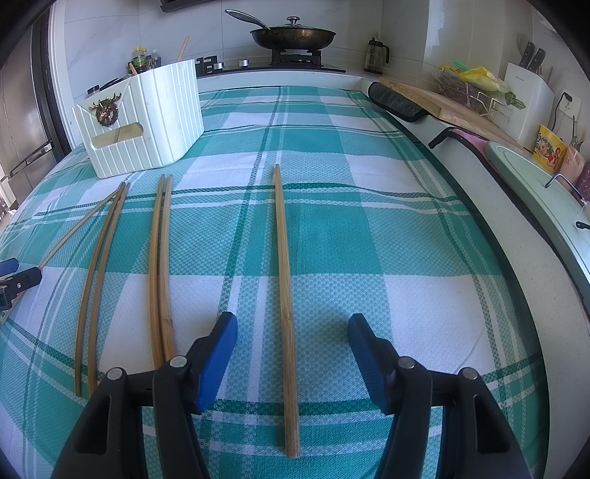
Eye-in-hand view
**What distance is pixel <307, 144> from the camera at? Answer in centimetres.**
About 28.1 centimetres

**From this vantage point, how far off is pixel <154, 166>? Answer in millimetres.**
About 246 millimetres

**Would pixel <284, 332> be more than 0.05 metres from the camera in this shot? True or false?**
True

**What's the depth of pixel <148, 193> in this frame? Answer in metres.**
About 0.213 metres

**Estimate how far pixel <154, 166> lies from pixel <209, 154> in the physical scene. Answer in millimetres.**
About 75 millimetres

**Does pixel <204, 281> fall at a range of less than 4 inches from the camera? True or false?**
False

